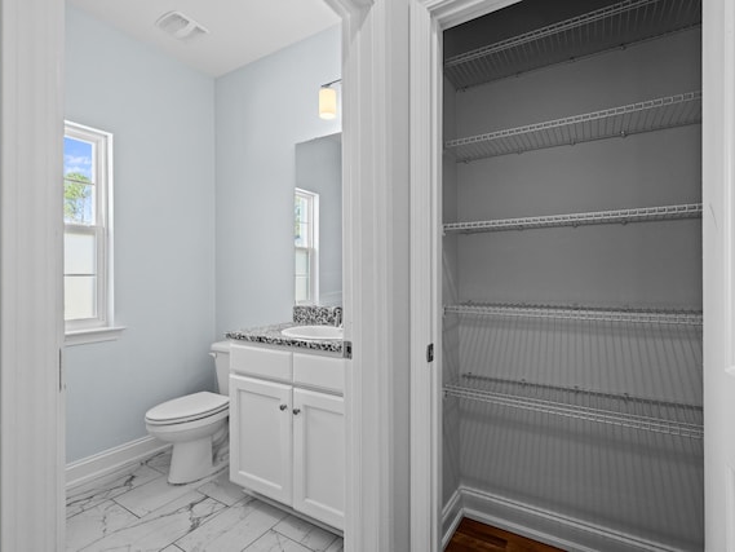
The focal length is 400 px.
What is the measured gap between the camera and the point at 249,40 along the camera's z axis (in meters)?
2.56

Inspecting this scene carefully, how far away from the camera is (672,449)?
61.2 inches

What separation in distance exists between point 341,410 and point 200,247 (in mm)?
1887

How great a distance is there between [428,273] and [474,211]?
781 millimetres

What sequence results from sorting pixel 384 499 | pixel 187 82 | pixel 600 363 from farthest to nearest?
pixel 187 82, pixel 600 363, pixel 384 499

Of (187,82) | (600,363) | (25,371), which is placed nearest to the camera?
(25,371)

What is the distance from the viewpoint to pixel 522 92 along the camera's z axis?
183cm

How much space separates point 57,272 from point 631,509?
208 cm

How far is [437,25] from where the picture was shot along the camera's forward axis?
4.34ft

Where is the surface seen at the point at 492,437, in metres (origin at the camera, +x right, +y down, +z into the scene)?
(0.60, 0.78, 1.92)

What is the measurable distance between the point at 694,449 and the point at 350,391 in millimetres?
1345

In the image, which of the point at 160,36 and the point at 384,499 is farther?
the point at 160,36

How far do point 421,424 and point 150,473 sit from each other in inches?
76.2

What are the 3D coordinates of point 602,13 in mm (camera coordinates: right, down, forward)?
(845, -943, 1437)

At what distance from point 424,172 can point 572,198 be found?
32.8 inches

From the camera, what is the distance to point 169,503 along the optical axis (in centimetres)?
203

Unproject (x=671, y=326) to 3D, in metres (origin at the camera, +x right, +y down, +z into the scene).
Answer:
(1.17, 0.19, 1.55)

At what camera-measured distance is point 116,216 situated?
2433mm

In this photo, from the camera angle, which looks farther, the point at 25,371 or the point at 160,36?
the point at 160,36

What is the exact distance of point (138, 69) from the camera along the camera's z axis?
253 cm

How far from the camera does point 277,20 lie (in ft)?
7.77

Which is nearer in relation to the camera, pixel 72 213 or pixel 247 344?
pixel 247 344

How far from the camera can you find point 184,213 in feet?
9.22
